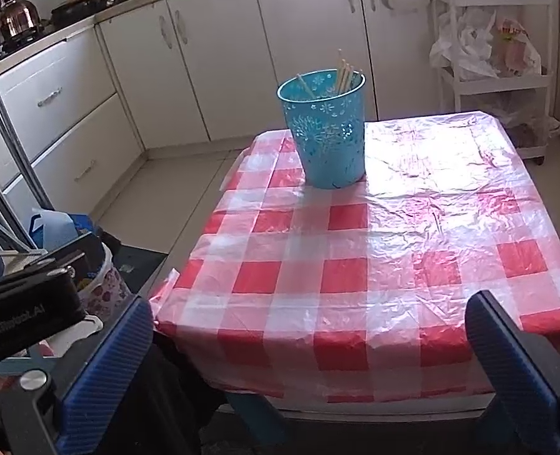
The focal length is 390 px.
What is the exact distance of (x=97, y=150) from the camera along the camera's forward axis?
1495 millimetres

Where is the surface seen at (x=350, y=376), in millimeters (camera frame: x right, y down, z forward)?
(76, 168, 404)

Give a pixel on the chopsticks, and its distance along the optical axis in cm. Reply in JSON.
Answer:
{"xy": [343, 77], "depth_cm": 57.4}

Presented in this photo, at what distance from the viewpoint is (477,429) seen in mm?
586

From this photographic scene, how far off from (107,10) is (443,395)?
1739mm

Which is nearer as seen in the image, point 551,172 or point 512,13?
point 512,13

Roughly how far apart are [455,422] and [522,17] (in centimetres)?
125.4

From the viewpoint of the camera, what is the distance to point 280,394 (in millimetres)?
458

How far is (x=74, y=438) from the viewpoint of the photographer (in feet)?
0.230

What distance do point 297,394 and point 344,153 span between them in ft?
1.144

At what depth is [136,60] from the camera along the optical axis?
1.488m

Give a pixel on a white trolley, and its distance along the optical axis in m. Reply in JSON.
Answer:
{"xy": [495, 48], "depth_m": 1.006}

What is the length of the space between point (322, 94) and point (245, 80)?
94.8cm

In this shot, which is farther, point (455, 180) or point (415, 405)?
point (415, 405)

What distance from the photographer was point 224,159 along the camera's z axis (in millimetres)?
1673

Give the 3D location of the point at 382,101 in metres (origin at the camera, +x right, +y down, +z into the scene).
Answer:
(0.394, -0.483, 1.391)

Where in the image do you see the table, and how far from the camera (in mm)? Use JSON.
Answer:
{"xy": [370, 260], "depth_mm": 470}

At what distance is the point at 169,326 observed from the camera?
0.454 metres

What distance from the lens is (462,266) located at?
420 mm

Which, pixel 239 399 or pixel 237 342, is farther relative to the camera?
pixel 239 399
